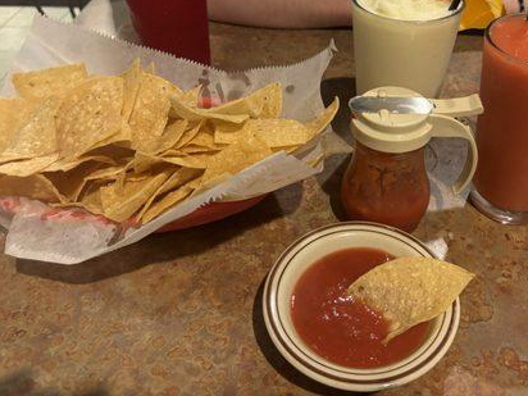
How far away does the glass salsa jar near (400, 159) sit from the point where this was shot?
Answer: 48.1cm
Estimate the camera's range to pixel (323, 294).
Answer: 45.2cm
How far from the camera would you say the tortilla chip near (410, 290) is?
Answer: 44.0cm
For this image, determine the depth of pixel (30, 133).
Answer: 51.2cm
